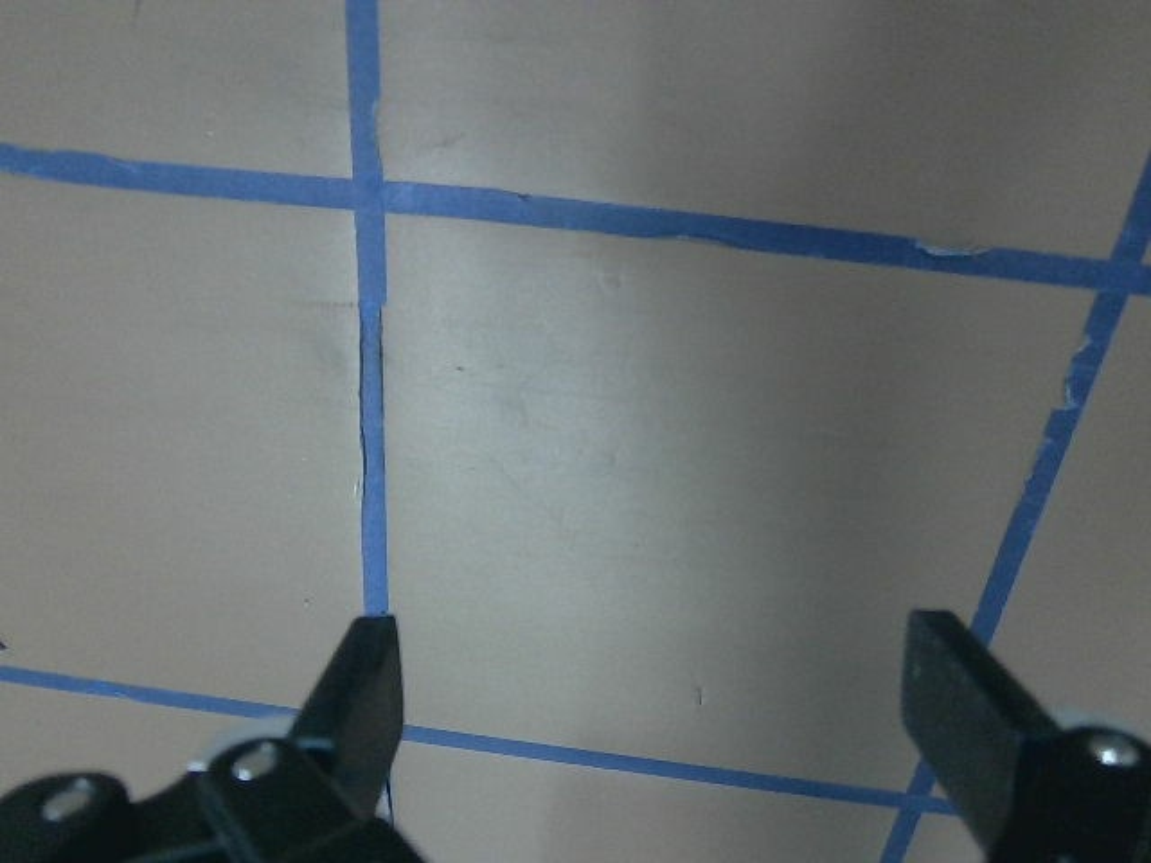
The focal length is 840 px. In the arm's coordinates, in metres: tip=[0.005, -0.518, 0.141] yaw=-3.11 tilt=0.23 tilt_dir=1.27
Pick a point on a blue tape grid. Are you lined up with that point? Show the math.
Blue tape grid: pixel (362, 193)
Spot straight below the gripper: (663, 368)
Error right in the image ~ -0.098 m
Error up in the image ~ 0.059 m
Image right, in the arm's axes = (cos(yaw), sin(yaw)) = (cos(-3.11), sin(-3.11)) = (-1.000, -0.032)
Image up, in the arm's axes = (-sin(yaw), cos(yaw)) = (0.032, -1.000)
Move = error right * image right + error up * image up = -0.098 * (-1.000, -0.032) + 0.059 * (0.032, -1.000) = (0.100, -0.056) m
Goal = tip + move = (0.005, -0.518) + (0.100, -0.056) = (0.105, -0.574) m
Distance to move = sqrt(0.100**2 + (-0.056)**2) = 0.115 m
Lined up (within 0.02 m)? 0.115 >= 0.02, so no
